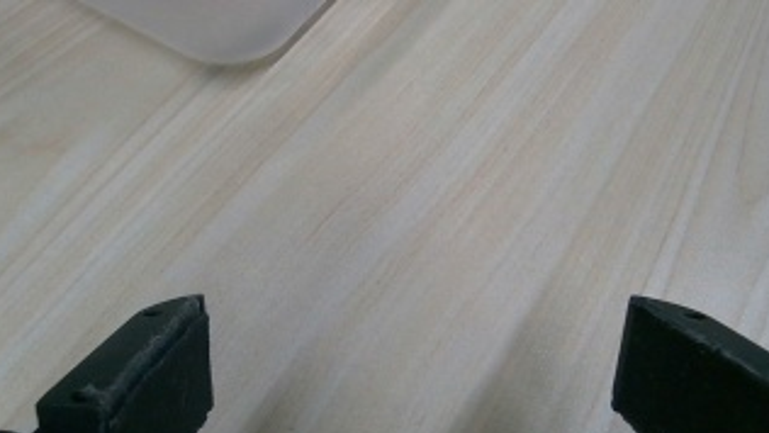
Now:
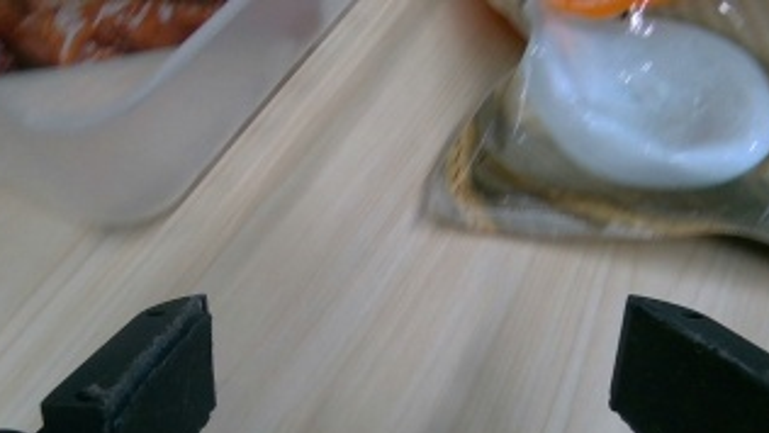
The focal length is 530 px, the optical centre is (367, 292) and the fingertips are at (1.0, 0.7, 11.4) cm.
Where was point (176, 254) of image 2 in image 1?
[278, 100]
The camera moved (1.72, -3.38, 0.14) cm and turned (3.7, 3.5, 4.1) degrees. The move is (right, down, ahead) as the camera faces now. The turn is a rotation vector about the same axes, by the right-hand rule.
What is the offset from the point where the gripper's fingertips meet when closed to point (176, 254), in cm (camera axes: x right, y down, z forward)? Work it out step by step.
Same point in image 1: (278, 100)
Lens distortion: small
Corrected for the turn = (278, 100) rotated by (-3.7, -3.5, -4.1) degrees = (234, 144)
Parallax in y = 144 - 254 = -110 px
Pixels from centre = 144 - 292 = -148 px
Depth = (focal length × move down - pixels from centre × move ahead) / parallax = (530 × (-3.38) - (-148) × 0.14) / (-110) = (-1791.4 - (-20.72)) / (-110) = -1770.68 / (-110) = 16.1 cm
Right of the camera = (x - centre x) × depth / focal length = (176 - 367) × 16.1 / 530 = -5.8 cm
Down from the camera = (y - centre y) × depth / focal length = (254 - 292) × 16.1 / 530 = -1.2 cm
From the fingertips = (right, down, depth) - fingertips = (-5.8, -1.2, 16.1) - (1.0, 0.7, 11.4) = (-6.8, -1.9, 4.7) cm
Is that point where the fingertips would close? no
